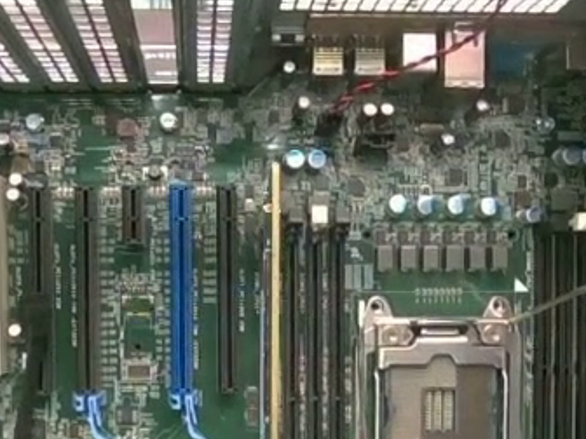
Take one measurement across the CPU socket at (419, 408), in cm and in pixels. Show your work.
Actual span: about 7.7 cm
Opposite edges: (354, 410), (520, 407)
Span in the image = sqrt((520 - 354)^2 + (410 - 407)^2) = 166 px
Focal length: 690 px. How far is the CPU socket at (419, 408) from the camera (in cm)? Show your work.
Depth = focal length * actual span / span in the image = 690 * 7.7 / 166 = 32.0 cm
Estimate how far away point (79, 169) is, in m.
0.305
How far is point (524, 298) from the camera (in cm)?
31.4
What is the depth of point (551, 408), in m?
0.315
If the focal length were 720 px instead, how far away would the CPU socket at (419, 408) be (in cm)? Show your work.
Depth = focal length * actual span / span in the image = 720 * 7.7 / 166 = 33.4 cm
